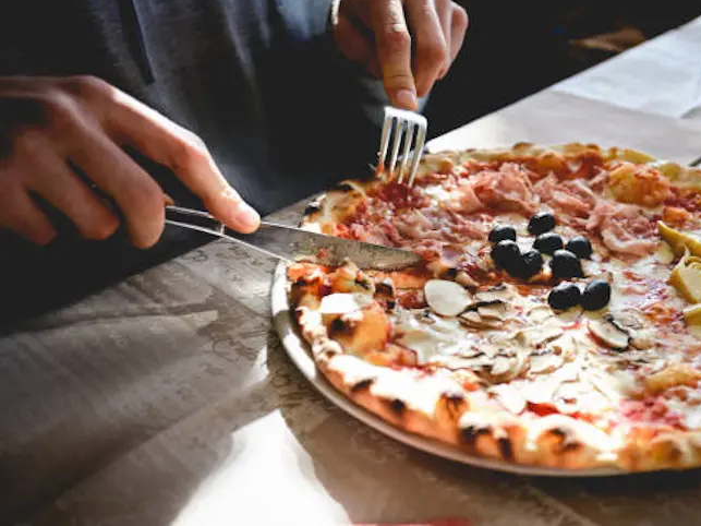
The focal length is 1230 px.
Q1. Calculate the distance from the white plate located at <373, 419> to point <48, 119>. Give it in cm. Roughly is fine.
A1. Somewhere around 22 cm.

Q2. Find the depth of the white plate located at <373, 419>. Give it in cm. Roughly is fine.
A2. 59 cm or so.

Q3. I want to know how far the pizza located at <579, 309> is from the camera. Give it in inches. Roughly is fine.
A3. Estimated at 27 in.

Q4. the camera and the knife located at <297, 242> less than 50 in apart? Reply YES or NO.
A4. YES

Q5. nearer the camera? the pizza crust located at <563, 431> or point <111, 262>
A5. The pizza crust located at <563, 431> is closer to the camera.

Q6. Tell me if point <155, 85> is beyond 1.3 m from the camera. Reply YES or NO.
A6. NO

